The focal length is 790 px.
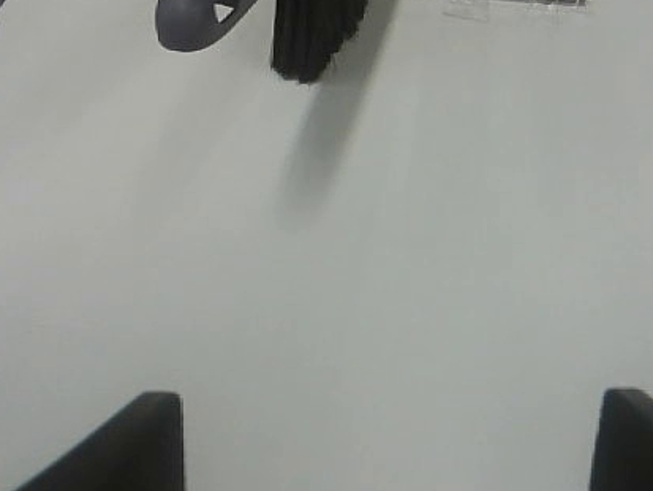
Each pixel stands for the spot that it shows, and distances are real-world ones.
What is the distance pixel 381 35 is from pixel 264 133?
12.0 centimetres

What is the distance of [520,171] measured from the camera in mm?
461

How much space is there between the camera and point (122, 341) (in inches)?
15.99

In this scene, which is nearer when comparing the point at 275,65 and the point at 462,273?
the point at 462,273

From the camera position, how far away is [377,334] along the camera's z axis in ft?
1.310

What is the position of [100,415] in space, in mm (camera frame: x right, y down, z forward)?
(-105, 80, 382)

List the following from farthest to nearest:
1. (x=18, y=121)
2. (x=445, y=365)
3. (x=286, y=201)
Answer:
(x=18, y=121), (x=286, y=201), (x=445, y=365)

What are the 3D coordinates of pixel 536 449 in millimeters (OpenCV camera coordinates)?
(96, 93, 357)

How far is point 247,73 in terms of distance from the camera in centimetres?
52.7

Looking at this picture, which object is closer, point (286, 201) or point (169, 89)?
point (286, 201)

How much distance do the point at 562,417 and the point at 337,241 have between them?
15.1cm

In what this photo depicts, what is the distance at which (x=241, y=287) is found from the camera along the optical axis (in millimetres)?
422

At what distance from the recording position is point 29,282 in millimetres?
432

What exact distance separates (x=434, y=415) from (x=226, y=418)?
0.097 metres

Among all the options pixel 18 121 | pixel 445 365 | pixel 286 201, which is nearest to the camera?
pixel 445 365

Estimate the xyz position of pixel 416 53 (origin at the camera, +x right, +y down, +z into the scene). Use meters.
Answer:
(0.061, -0.130, 0.531)

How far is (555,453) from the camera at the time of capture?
0.355 m

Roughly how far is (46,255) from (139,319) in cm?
7.0

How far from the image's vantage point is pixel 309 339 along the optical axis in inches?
15.74

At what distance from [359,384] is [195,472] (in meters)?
0.085

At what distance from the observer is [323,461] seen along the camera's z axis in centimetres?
36.1

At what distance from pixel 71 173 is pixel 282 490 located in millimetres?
235

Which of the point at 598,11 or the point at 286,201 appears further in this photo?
the point at 598,11
